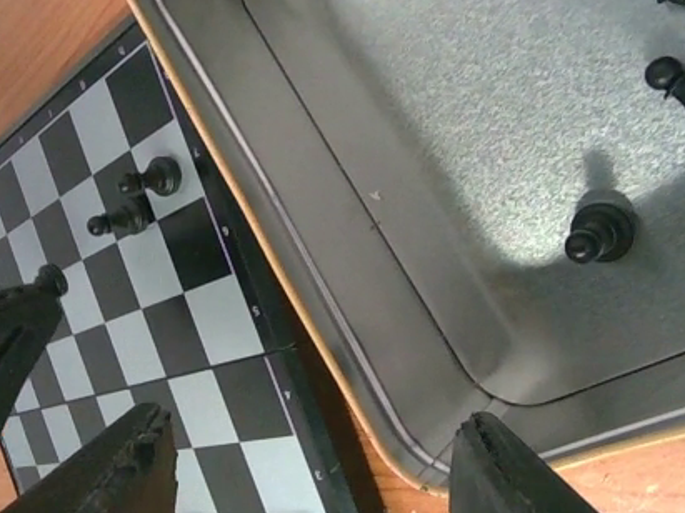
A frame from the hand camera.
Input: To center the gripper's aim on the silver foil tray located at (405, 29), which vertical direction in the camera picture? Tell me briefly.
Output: I'd say up.
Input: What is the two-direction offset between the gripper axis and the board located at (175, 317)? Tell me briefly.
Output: Move 6.0 centimetres to the left and 9.2 centimetres down.
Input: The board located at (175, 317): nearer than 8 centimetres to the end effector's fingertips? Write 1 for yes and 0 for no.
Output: 0
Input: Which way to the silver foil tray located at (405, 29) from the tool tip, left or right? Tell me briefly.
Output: Right, judging by the image.
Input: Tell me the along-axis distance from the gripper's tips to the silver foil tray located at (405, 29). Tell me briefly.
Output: About 13.4 centimetres, forward only.
